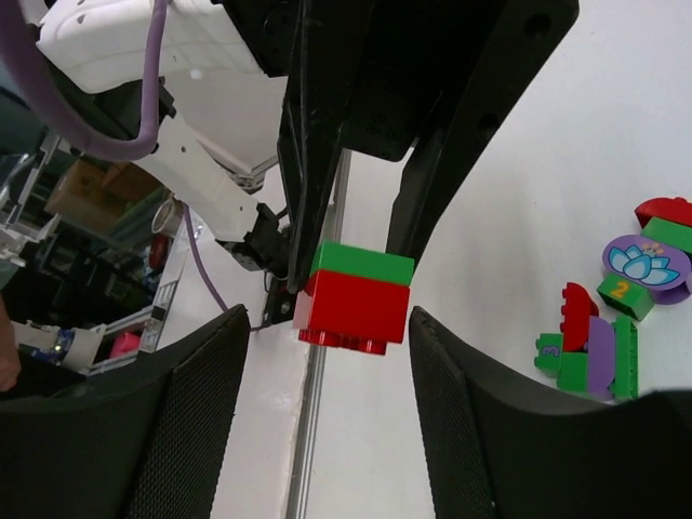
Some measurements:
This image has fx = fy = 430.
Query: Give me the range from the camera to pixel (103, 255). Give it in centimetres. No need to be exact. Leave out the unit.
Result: 299
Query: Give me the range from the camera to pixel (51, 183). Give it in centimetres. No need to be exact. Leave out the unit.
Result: 421
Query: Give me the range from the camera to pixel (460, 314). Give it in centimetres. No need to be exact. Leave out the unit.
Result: 47
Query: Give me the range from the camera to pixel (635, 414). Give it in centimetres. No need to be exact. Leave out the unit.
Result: 4
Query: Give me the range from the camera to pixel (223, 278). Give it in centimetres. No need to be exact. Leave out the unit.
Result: 87
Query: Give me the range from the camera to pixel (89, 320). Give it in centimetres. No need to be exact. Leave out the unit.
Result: 233
